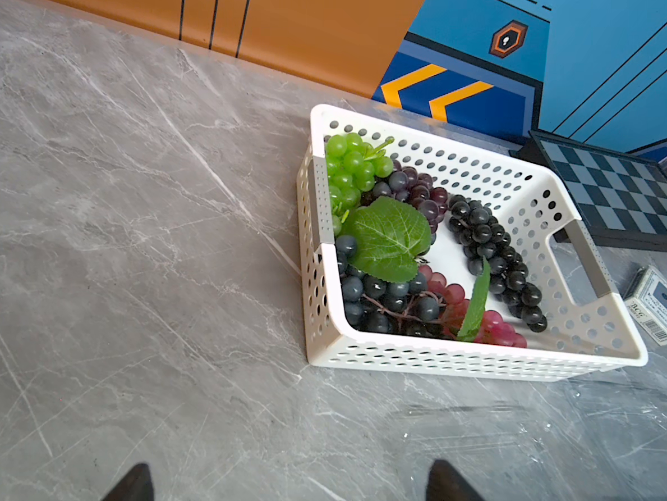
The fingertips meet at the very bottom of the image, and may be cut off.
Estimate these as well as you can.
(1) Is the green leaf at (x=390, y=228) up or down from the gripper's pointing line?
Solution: In the gripper's own frame, the vertical direction toward the green leaf at (x=390, y=228) is down.
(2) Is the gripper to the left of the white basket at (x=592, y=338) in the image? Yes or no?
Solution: Yes.
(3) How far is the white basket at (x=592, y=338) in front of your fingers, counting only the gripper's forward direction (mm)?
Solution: About 225 millimeters.
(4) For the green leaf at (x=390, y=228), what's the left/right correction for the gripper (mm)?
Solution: From here, 80 millimeters to the right.
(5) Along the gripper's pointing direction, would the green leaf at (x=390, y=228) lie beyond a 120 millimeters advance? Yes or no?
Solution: Yes.
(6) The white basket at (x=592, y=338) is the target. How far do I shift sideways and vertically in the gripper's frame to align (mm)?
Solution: Move the gripper 281 millimeters to the right and 126 millimeters down.
